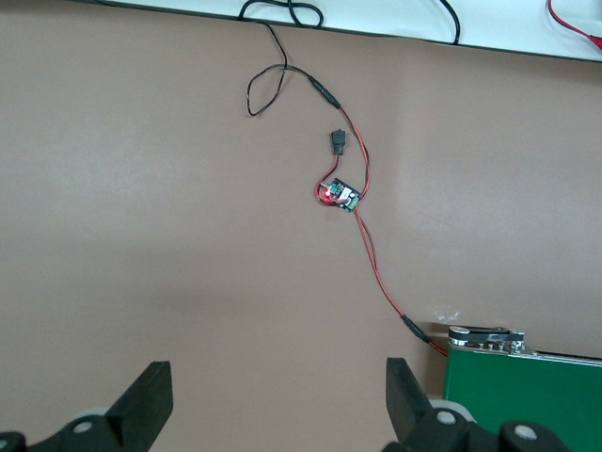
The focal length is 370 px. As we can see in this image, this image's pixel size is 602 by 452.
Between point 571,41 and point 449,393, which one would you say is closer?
point 449,393

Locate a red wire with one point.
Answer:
(376, 273)

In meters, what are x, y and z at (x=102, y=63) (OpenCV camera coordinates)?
(-0.322, -0.265, 0.575)

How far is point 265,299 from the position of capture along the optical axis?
58.7cm

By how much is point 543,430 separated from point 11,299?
28.89 inches

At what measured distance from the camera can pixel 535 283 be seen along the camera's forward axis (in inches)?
22.85

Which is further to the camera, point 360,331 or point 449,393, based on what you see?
point 360,331

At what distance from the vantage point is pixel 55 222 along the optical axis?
58.5 cm

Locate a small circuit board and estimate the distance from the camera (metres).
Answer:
[340, 197], 0.570 metres

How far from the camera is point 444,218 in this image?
1.900 ft

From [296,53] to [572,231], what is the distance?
0.522 m

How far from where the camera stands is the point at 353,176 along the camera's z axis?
57.9 centimetres

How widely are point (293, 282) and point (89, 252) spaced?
333 mm

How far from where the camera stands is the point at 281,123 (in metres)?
0.577

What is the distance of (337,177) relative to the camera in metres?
0.579

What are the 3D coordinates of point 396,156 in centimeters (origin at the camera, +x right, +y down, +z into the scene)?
(14.6, -11.6, 57.7)

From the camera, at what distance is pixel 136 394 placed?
0.398 ft

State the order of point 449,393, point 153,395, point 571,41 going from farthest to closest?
point 571,41 → point 449,393 → point 153,395

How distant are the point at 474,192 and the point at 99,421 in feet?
1.927
